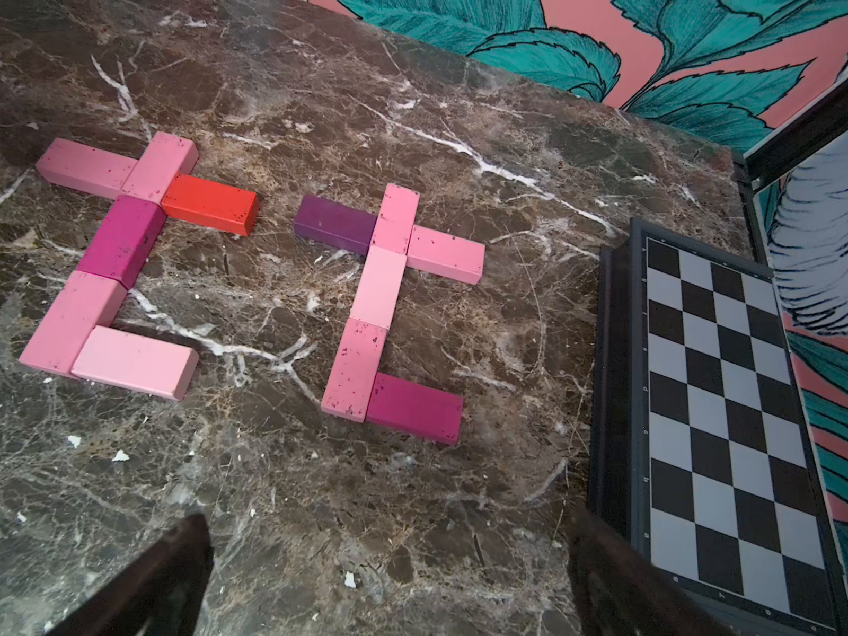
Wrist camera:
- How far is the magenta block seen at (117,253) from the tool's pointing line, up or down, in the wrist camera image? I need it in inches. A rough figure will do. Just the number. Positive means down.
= -1
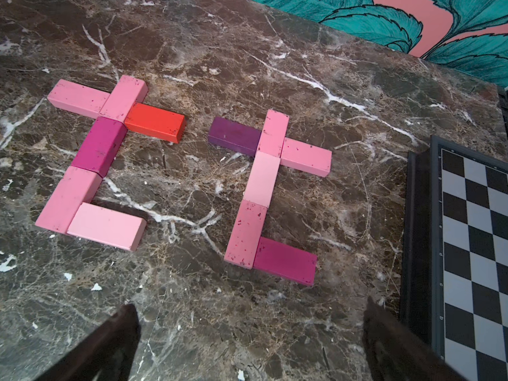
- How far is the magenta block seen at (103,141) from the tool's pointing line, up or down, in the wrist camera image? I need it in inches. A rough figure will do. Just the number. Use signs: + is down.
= -1
